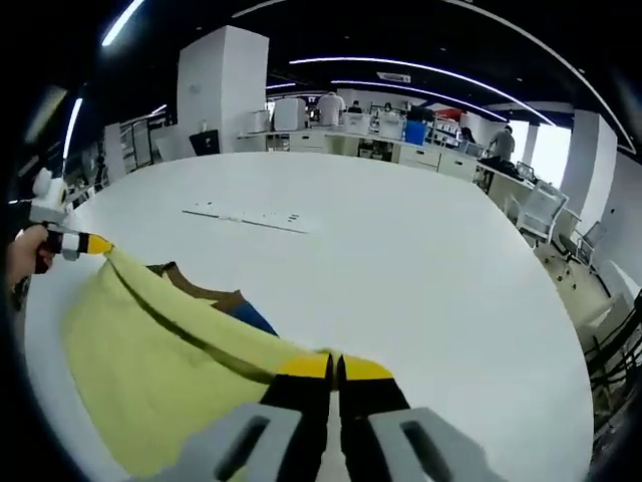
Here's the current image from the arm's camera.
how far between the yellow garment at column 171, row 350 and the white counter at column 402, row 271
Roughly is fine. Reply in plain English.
248 millimeters or so.
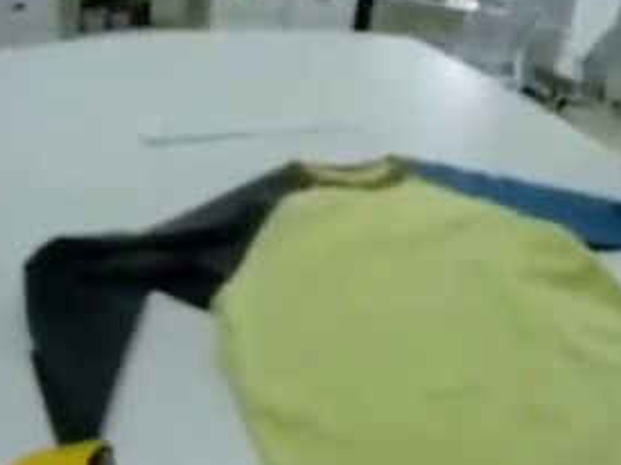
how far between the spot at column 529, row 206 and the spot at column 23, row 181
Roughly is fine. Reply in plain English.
548 millimeters or so.
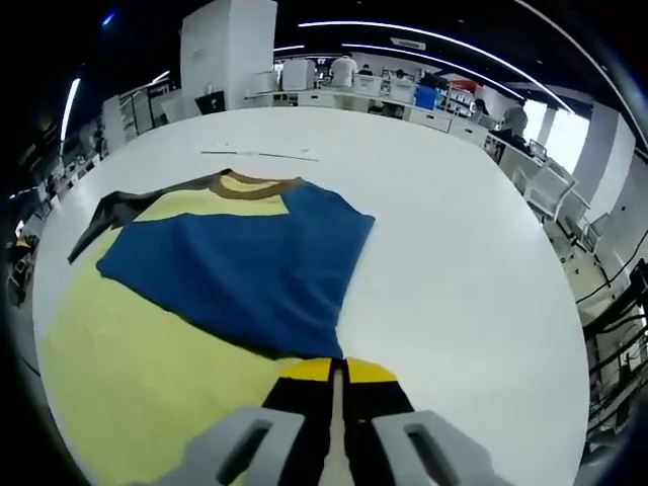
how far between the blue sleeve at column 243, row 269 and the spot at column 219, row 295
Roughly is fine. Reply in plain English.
28 millimeters or so.
